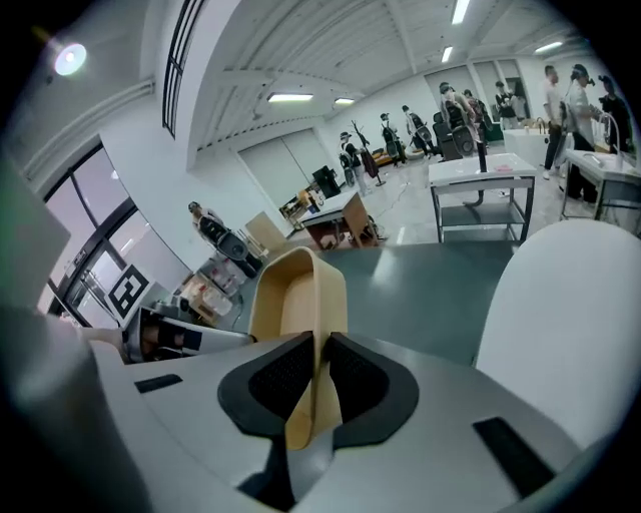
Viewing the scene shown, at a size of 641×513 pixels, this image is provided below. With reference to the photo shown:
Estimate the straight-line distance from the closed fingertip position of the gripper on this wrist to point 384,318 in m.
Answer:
0.846

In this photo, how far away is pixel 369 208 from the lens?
8.810 feet

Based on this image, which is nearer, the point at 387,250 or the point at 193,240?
the point at 387,250

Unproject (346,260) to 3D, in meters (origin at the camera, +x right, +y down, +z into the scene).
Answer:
(0.232, 0.000, 1.410)

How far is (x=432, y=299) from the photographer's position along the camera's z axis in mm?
720

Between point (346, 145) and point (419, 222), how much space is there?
2.379m

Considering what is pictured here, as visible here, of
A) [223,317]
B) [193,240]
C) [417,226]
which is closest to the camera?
[417,226]

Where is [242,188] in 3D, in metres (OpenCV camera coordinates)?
(-1.755, -1.593, 2.979)

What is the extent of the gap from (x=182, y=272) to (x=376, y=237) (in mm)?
3430

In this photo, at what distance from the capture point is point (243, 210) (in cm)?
301.7

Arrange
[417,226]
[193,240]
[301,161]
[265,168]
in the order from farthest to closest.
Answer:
[301,161], [265,168], [193,240], [417,226]

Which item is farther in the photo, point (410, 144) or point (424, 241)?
point (410, 144)

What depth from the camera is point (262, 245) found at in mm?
3256

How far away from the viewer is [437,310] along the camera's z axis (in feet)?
2.175

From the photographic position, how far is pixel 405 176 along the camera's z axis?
305.1 centimetres

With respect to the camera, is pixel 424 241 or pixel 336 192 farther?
pixel 336 192

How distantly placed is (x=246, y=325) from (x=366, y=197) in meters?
3.285

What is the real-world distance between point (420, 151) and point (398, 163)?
0.799m

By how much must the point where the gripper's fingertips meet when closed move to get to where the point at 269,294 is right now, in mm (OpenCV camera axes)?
(-53, -13, 63)

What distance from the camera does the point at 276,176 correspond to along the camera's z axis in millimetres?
3682

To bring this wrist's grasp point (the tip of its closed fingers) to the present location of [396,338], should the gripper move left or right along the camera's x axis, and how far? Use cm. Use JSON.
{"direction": "right", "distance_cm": 39.5}

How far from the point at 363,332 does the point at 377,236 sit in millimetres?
1300

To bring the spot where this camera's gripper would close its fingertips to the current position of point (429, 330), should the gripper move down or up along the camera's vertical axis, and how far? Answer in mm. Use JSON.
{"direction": "down", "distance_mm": 296}

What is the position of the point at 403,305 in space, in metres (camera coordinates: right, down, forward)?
(0.476, 0.263, 0.800)

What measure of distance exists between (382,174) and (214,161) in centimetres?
433.7

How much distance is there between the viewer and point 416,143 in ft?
11.446

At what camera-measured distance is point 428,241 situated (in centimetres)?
140.1
